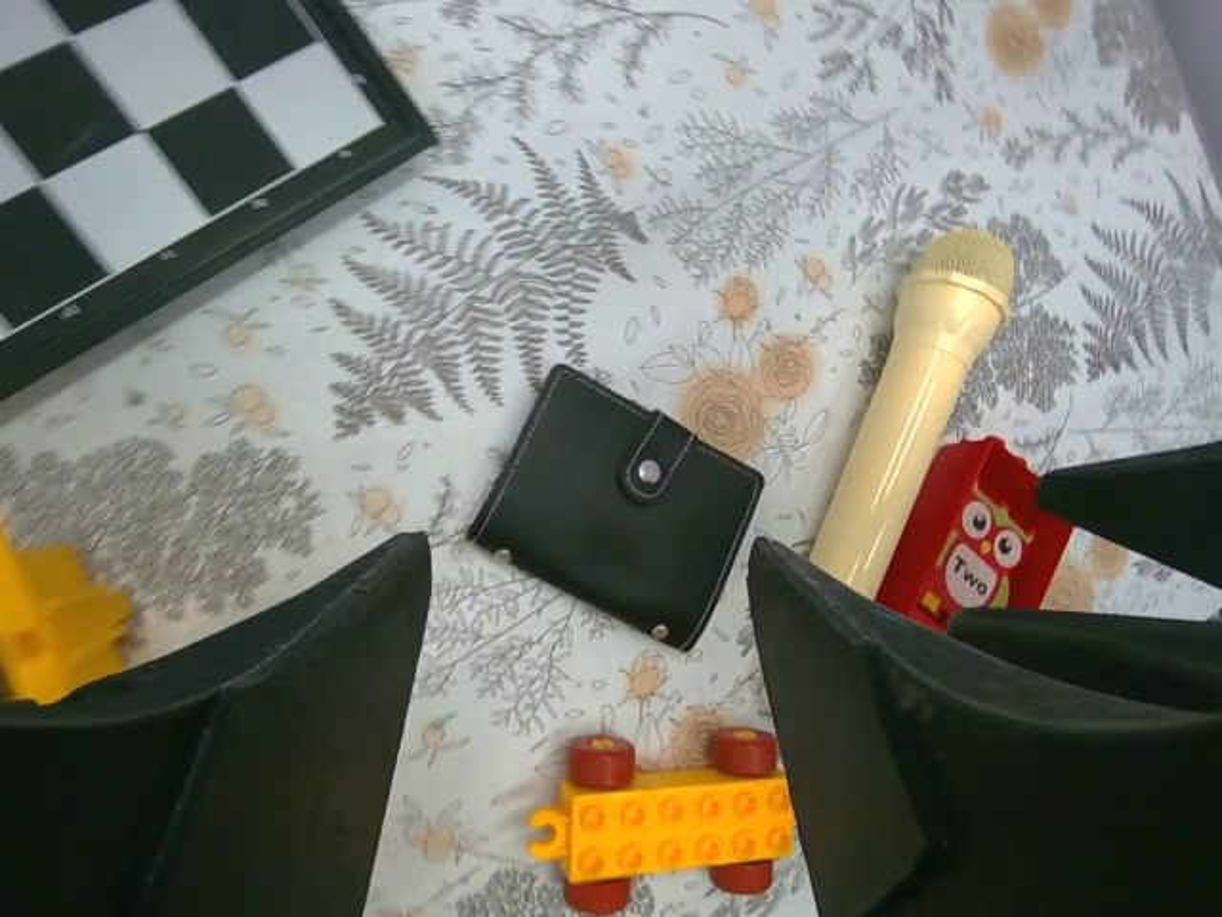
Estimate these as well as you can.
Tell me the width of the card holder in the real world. 10.2cm
